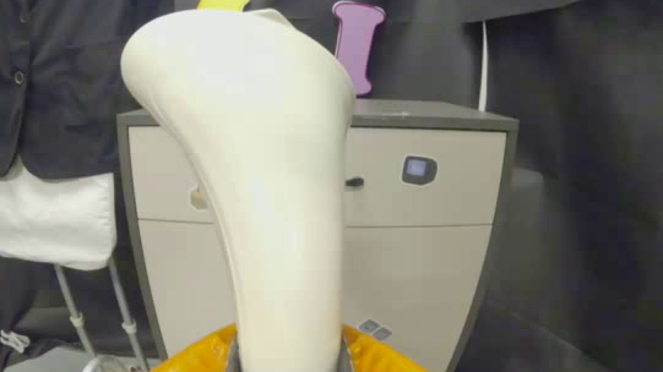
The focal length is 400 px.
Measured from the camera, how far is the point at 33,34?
471 mm

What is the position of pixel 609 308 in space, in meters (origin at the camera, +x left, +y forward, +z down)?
(-0.569, 0.631, 0.284)

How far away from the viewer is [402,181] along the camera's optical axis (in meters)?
0.522

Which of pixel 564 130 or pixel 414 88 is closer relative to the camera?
pixel 564 130

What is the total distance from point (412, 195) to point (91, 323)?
1.242 meters

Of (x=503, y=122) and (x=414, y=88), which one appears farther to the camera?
(x=414, y=88)

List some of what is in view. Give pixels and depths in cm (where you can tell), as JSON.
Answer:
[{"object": "stand", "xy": [126, 317], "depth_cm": 77.7}, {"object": "grey cabinet", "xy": [413, 236], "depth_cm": 55.3}, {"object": "white garment", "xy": [45, 218], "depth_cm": 52.4}, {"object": "jacket", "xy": [58, 47], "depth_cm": 48.6}, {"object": "steamer", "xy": [266, 212]}]

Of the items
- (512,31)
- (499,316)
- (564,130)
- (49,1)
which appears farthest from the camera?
(499,316)

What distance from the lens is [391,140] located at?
0.502 m

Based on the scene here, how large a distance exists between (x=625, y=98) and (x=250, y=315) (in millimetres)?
756

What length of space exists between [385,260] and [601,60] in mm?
591

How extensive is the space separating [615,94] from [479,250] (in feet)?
1.407

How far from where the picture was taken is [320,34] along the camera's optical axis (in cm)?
98.5

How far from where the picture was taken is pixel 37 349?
3.836ft

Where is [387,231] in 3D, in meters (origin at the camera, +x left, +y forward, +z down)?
(-0.078, 0.546, 0.072)

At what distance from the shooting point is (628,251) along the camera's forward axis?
600 mm

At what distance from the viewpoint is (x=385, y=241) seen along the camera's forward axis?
551 mm

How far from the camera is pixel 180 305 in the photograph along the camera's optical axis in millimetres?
547
